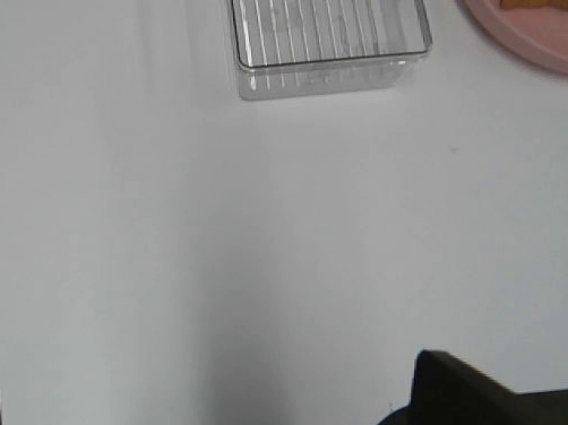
- forward reach from fingertips to the round pink plate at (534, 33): 14.0 inches
- the round pink plate left-right offset from the fingertips: right by 10.2 inches
